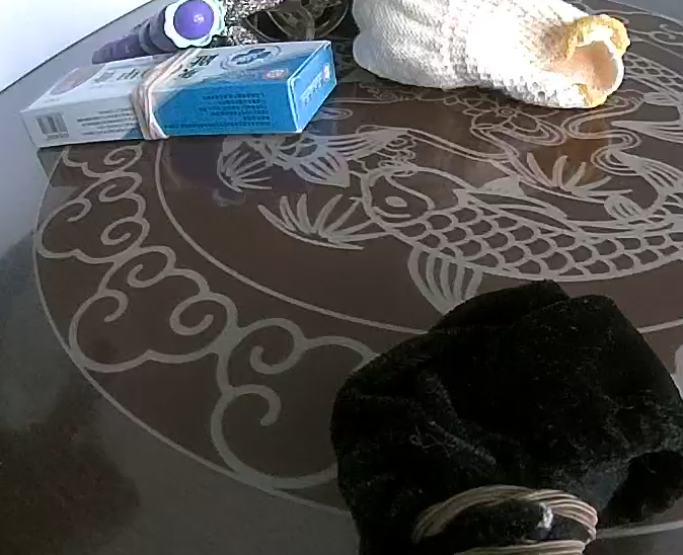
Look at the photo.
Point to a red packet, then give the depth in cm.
This photo doesn't show any red packet.
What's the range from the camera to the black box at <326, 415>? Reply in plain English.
I can't spot any black box.
